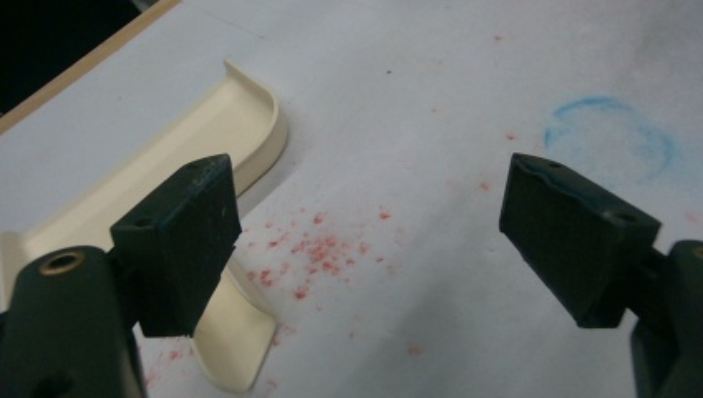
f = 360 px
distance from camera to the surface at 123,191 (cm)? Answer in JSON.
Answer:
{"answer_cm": 22.7}
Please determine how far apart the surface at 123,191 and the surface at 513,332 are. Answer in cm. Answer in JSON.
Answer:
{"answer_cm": 23.1}
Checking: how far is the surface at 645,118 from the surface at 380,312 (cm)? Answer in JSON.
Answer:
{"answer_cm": 13.9}
